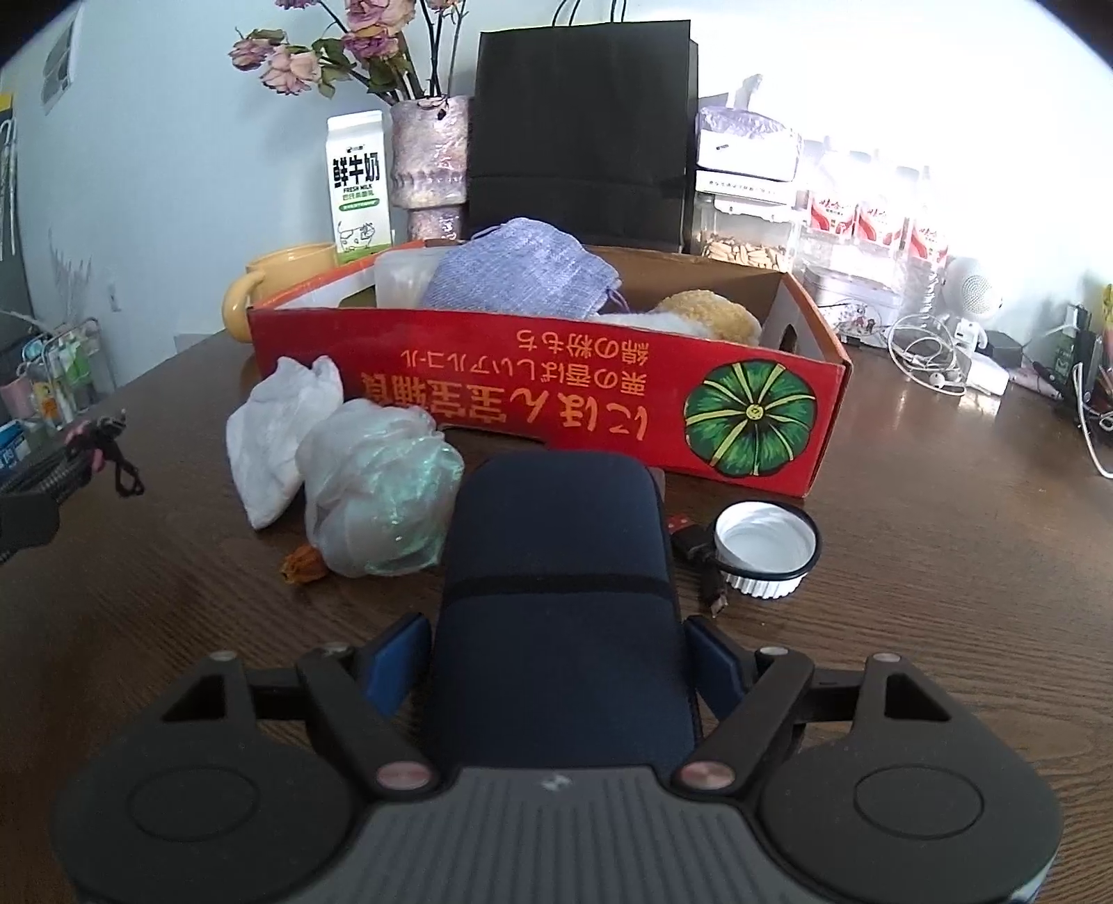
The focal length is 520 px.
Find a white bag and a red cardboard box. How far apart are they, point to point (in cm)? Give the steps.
White bag: pixel (380, 472), depth ≈ 17.5 cm
Red cardboard box: pixel (713, 409), depth ≈ 21.9 cm
Difference in the image plane ≈ 13.4 cm
Depth difference = 21.9 - 17.5 = 4.4 cm
Total distance = √(difference in the image plane² + depth difference²) = √(13.4² + 4.4²) = 14.1 cm
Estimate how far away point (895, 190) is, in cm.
42.5
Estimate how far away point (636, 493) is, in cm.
15.4
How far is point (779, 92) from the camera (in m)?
0.356
